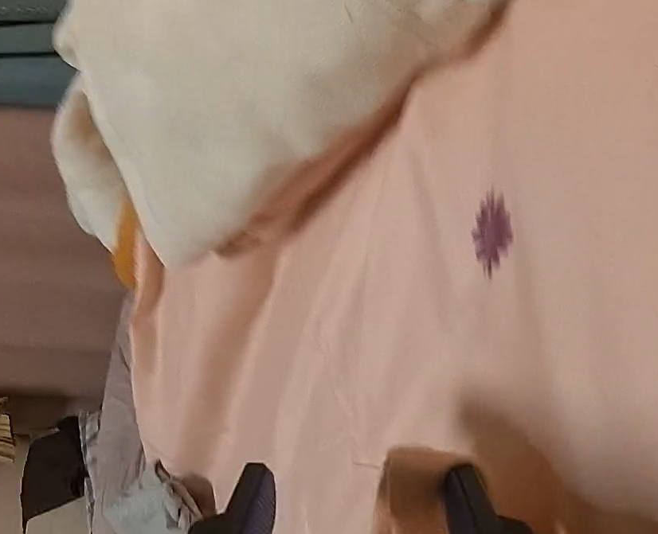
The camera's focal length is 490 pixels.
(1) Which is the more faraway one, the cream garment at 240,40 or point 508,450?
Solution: The cream garment at 240,40 is deeper.
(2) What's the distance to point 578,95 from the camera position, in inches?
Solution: 4.6in from the camera.
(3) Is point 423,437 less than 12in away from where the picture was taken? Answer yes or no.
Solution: Yes.
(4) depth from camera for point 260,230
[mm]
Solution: Maybe 313mm.
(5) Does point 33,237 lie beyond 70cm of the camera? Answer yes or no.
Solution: Yes.
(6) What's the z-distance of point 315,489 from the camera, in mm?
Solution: It's about 259mm away.
